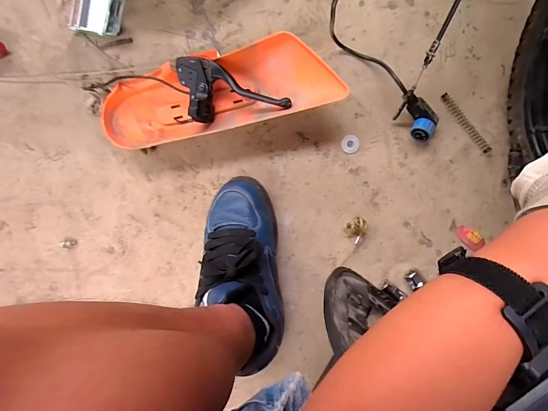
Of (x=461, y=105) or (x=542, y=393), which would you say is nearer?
(x=542, y=393)

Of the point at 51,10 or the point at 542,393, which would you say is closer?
the point at 542,393

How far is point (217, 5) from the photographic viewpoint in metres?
0.49

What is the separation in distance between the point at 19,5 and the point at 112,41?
165mm

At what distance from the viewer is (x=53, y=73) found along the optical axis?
540mm

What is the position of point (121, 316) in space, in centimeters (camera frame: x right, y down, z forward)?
(-8.8, 6.5, 19.6)

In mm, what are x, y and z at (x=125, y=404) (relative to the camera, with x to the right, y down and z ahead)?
(-56, 76, 129)

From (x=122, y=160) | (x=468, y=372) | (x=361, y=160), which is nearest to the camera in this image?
(x=468, y=372)

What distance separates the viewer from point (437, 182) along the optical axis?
0.47 meters

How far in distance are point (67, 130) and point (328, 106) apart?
1.356ft

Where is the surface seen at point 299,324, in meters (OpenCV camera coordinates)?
(0.044, 0.195, 0.520)

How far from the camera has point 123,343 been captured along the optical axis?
160 mm

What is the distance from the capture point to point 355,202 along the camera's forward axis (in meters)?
0.48

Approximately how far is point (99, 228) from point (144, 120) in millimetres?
190

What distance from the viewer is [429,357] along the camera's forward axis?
16.0cm

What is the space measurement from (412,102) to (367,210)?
6.69 inches

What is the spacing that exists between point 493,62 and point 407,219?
0.875 feet

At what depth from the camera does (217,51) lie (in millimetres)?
492

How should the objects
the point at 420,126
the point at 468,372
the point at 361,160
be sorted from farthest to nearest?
the point at 361,160, the point at 420,126, the point at 468,372

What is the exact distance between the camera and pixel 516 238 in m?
0.20

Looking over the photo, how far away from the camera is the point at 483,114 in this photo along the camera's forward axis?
0.45 meters

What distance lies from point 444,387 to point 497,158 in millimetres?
431

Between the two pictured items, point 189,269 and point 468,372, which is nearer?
point 468,372
